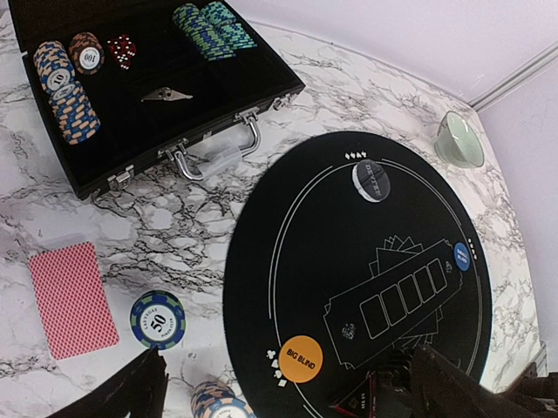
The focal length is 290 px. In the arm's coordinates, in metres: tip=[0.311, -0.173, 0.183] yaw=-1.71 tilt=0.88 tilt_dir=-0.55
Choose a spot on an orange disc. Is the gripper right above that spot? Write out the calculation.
Orange disc: at (301, 356)
Going straight down, the gripper lands at: (203, 337)
Gap right in the picture ≈ 0.097 m
Gap up in the picture ≈ -0.020 m
Picture right, in the arm's axes = (cos(yaw), sin(yaw)) = (cos(-1.71), sin(-1.71)) = (-0.139, -0.990)
Picture up, in the arm's axes = (-sin(yaw), cos(yaw)) = (0.990, -0.139)
Move = gap right × picture right + gap up × picture up = 0.097 × (-0.139, -0.990) + (-0.020) × (0.990, -0.139) = (-0.033, -0.093) m
Target = tip + move = (0.311, -0.173) + (-0.033, -0.093) = (0.278, -0.266) m
Length of the move = √((-0.033)² + (-0.093)²) = 0.099 m
Lined up (within 0.02 m)? 0.099 ≥ 0.02, so no
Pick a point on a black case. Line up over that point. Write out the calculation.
Black case: at (255, 82)
Going straight down, the gripper lands at: (203, 337)
Gap right in the picture ≈ 0.034 m
Gap up in the picture ≈ 0.285 m
Picture right, in the arm's axes = (cos(yaw), sin(yaw)) = (cos(-1.71), sin(-1.71)) = (-0.139, -0.990)
Picture up, in the arm's axes = (-sin(yaw), cos(yaw)) = (0.990, -0.139)
Move = gap right × picture right + gap up × picture up = 0.034 × (-0.139, -0.990) + 0.285 × (0.990, -0.139) = (0.277, -0.073) m
Target = tip + move = (0.311, -0.173) + (0.277, -0.073) = (0.588, -0.246) m
Length of the move = √(0.277² + (-0.073)²) = 0.286 m
Lined up before moving (within 0.02 m)? 0.286 ≥ 0.02, so no
